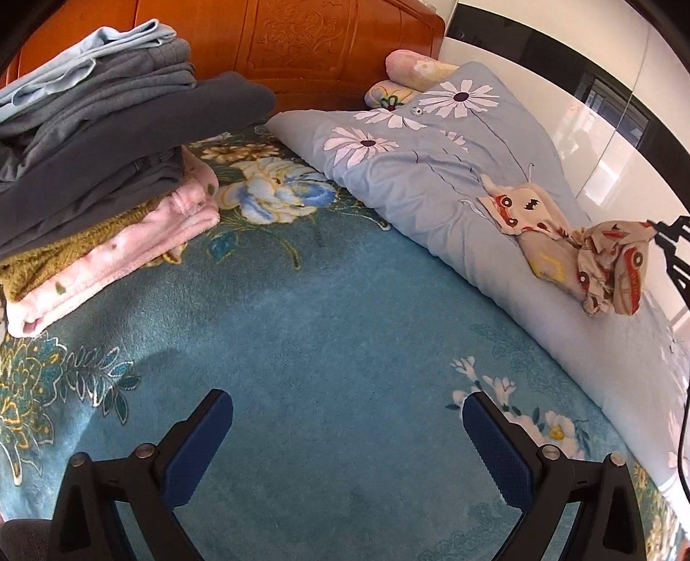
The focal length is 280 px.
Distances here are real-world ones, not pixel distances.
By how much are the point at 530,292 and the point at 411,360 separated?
8.03 inches

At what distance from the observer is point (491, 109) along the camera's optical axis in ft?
2.002

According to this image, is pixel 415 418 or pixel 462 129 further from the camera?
pixel 462 129

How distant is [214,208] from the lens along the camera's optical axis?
314mm

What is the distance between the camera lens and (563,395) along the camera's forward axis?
0.254 metres

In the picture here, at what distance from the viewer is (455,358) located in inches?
10.46

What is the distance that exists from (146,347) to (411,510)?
260 mm

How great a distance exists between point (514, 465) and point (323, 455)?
0.155 meters

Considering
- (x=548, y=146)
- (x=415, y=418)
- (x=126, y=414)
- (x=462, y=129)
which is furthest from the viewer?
(x=548, y=146)

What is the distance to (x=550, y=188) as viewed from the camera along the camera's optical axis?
2.155 ft

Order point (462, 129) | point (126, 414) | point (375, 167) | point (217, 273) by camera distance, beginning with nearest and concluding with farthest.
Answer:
point (126, 414), point (217, 273), point (375, 167), point (462, 129)

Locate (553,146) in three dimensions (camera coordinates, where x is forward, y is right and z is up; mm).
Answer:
(761, 805, 548)

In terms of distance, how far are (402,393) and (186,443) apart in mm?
198

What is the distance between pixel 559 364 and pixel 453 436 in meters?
0.215

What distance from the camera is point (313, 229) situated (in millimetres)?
355

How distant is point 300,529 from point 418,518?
0.299ft

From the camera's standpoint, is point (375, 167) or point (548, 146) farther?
point (548, 146)

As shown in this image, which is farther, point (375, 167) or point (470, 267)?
point (375, 167)

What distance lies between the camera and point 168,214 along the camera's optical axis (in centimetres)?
24.8

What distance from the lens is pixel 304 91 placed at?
70.0 centimetres

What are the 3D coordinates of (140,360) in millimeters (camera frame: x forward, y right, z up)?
(183, -176, -64)

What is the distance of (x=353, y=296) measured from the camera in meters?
0.291

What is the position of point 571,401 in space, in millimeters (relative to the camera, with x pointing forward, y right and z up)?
(247, 300, -150)
